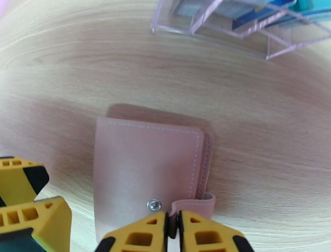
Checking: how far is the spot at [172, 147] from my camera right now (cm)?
10.6 cm.

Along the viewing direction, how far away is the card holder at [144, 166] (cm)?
10.7 cm.

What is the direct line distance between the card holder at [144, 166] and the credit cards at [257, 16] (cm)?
11.3 cm.

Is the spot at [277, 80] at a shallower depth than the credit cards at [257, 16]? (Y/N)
N.

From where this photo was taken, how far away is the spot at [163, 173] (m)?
0.106 m.

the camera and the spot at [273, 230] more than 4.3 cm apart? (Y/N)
Y.

